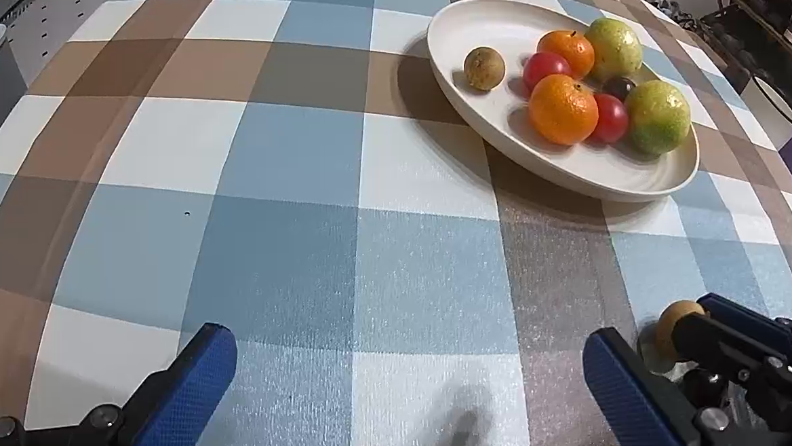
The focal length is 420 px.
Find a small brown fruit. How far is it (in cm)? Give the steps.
Location: (486, 70)
Edges: (470, 51), (496, 85)
Size in the image = √((496 − 470)² + (85 − 51)²) = 43 px
Actual size ≈ 2.5 cm
Distance = focal length × actual size ÷ size in the image = 420 × 2.5 ÷ 43 = 24.4 cm
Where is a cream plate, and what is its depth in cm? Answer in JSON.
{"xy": [505, 24], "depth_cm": 29.7}
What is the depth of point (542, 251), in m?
0.189
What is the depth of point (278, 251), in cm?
16.4
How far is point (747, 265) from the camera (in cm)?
21.5
